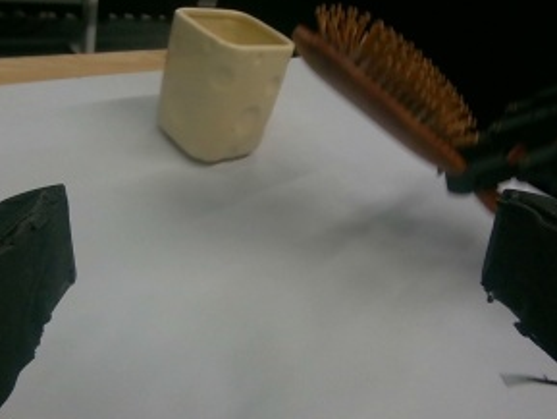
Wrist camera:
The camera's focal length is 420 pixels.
Q: What is the real-world size of the cup located at column 228, row 56 at its longest? Report lengths in centimetres.
A: 14.0 centimetres.
Q: Of the two, the cup located at column 228, row 56 and the wooden hairbrush located at column 357, row 53, which is closest to the camera?
A: The wooden hairbrush.
Q: From this photo, how wide is the cup located at column 228, row 56? Report lengths in centimetres.
A: 9.7 centimetres.
